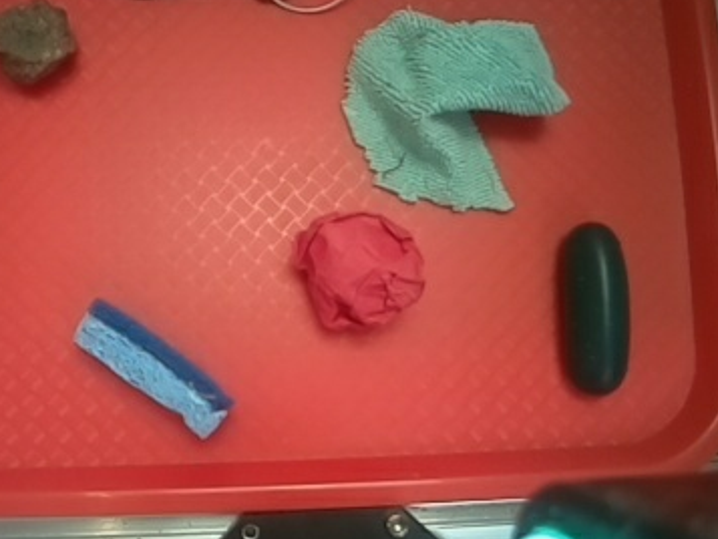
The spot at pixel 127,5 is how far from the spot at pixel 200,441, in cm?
19.4
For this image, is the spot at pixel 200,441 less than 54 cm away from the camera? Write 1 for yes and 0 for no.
1
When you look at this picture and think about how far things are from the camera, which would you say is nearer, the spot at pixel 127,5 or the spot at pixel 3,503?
spot at pixel 3,503
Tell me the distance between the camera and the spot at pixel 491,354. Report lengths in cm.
29.4
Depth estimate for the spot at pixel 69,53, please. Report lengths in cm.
27.1
